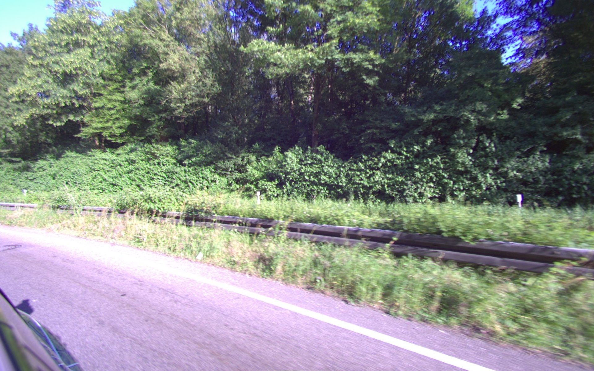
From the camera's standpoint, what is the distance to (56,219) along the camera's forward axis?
1069cm

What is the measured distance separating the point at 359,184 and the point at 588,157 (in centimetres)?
915

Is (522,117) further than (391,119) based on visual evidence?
No

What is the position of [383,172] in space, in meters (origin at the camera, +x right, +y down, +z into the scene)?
(4.72, -0.58, 15.93)

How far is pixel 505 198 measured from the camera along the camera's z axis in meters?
12.2

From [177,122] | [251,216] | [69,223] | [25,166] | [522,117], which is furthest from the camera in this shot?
[25,166]

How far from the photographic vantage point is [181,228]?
328 inches

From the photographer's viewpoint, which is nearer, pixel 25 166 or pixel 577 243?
pixel 577 243

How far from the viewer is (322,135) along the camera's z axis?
2479 centimetres

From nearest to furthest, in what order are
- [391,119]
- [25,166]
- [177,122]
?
[391,119] → [177,122] → [25,166]

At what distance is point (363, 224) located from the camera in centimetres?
493

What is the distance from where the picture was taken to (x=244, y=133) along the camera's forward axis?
23.4 meters

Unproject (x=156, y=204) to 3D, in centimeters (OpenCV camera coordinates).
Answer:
(-366, 52, 832)

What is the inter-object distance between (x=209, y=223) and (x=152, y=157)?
78.4ft

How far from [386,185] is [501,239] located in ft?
39.8

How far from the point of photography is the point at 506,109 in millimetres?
14783

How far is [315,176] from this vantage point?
1861cm

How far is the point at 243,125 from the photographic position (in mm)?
27023

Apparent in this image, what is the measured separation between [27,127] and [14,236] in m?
35.3

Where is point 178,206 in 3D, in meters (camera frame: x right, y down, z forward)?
(-3.11, 0.58, 8.41)

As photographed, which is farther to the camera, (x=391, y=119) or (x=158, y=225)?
(x=391, y=119)

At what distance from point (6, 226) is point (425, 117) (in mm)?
17722

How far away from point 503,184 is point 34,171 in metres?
48.8
